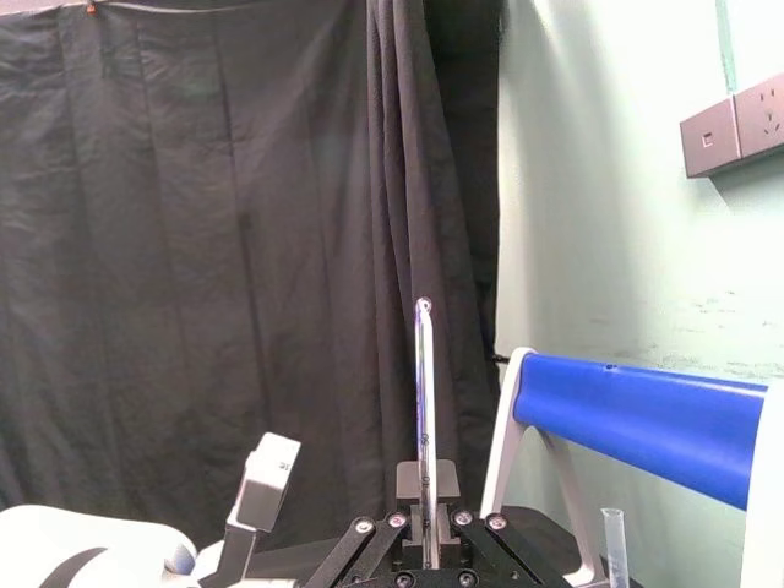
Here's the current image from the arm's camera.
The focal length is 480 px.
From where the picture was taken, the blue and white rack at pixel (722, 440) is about 28.0 cm away.
